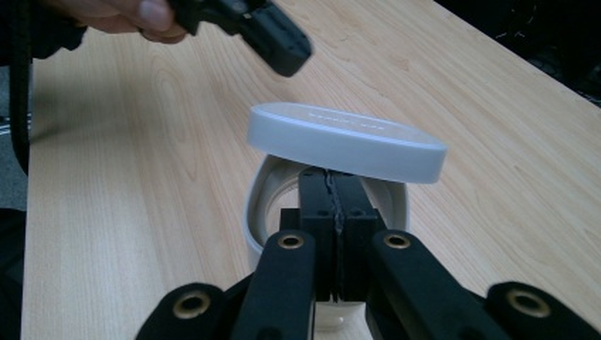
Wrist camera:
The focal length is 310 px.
### Is pixel (207, 128) at less than 500 millimeters from the camera?
yes

### Guess how far the lid at pixel (347, 142) is from the lens. In millimeters, please. A rough figure will do.
roughly 93 millimeters

### Checking: how far is pixel (146, 208) from my camera right now (millimeters)? A rough figure will do.
roughly 251 millimeters

### Which would the camera see as farther away: pixel (583, 240) or pixel (80, 315)?
pixel (583, 240)

### Compare the depth of pixel (401, 255) and pixel (248, 21). Which is farther?
pixel (248, 21)

### If you stretched a string from pixel (146, 208) straight to the lid at pixel (347, 142), how long would it be (millimeters)? A rough figure will do.
roughly 215 millimeters

### How far does the camera sit from pixel (352, 153) (millimeters)? A rough figure will do.
roughly 94 millimeters

